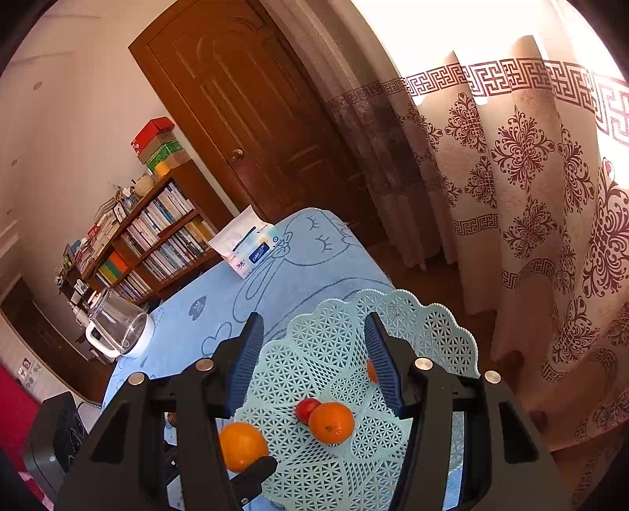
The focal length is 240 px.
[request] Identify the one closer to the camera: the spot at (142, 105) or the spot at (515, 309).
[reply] the spot at (515, 309)
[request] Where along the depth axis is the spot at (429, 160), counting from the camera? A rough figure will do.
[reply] approx. 74 centimeters
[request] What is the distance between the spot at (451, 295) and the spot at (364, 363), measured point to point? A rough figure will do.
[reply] approx. 87 centimeters
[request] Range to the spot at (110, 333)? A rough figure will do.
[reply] approx. 47 centimeters
